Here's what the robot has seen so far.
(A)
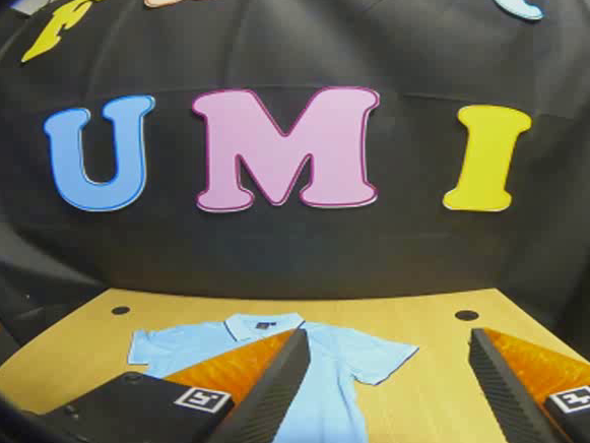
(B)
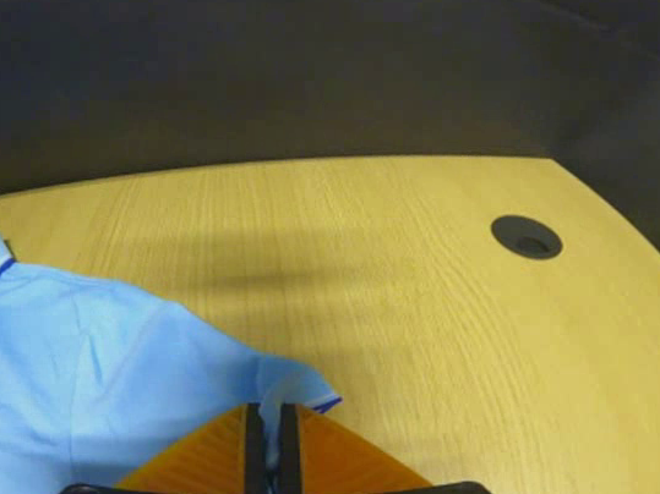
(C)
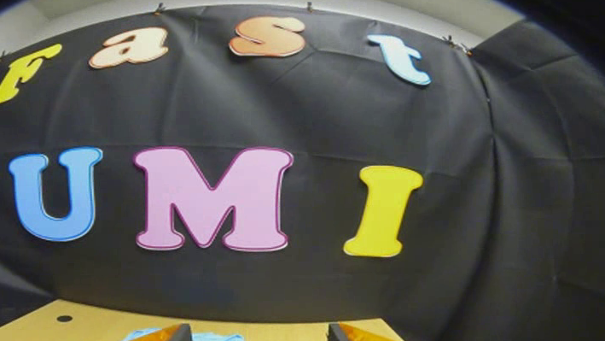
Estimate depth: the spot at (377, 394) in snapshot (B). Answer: 17.6 cm
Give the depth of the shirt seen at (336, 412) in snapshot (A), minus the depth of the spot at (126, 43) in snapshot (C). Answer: -25.2 cm
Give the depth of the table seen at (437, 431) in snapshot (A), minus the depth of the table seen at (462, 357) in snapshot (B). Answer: 16.6 cm
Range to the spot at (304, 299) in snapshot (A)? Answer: 84.8 cm
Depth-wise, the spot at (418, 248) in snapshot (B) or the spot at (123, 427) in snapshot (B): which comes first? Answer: the spot at (123, 427) in snapshot (B)
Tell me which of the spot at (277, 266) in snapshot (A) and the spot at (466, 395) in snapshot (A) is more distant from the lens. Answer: the spot at (277, 266) in snapshot (A)
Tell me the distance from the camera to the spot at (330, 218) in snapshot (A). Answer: 73.9 cm
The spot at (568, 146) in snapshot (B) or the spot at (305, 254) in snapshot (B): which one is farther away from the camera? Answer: the spot at (568, 146) in snapshot (B)
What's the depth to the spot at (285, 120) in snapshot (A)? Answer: 68.2 cm
